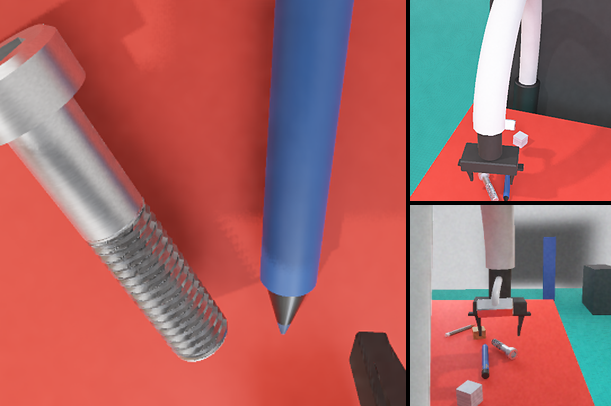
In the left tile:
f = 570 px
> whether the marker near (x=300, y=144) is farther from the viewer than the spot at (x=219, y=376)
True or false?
false
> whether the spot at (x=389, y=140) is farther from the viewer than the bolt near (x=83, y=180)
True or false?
true
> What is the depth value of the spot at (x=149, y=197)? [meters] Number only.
0.136
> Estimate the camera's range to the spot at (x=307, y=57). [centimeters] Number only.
10.4
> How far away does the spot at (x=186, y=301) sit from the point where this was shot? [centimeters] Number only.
13.2
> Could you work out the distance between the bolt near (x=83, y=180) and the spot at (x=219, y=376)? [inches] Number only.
3.6
